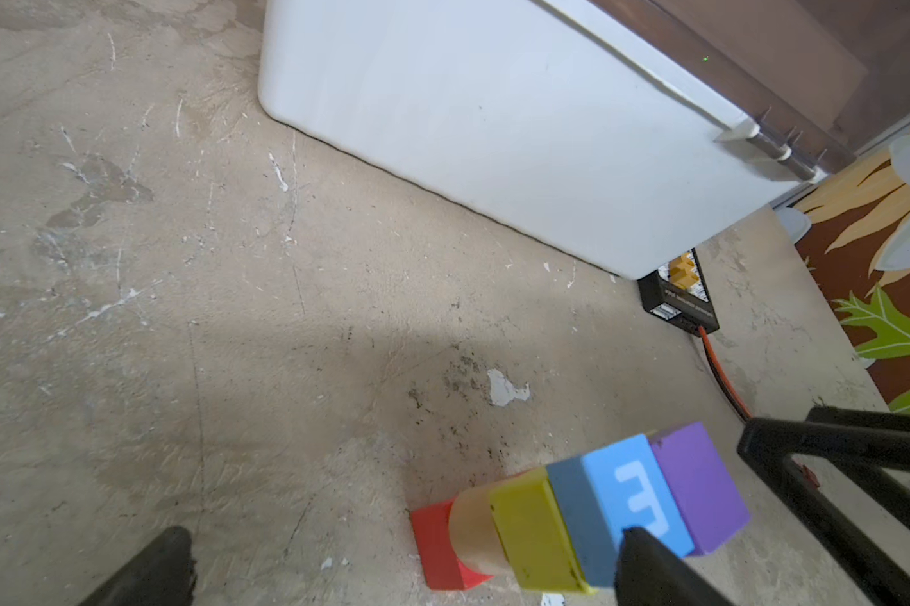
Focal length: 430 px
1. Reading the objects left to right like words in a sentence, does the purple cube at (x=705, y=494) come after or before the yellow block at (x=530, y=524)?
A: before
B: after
B
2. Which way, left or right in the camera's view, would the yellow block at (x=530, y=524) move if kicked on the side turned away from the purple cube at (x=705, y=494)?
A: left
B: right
B
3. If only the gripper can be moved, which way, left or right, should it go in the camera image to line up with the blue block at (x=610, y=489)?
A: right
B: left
A
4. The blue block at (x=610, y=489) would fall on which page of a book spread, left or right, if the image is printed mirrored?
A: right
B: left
B
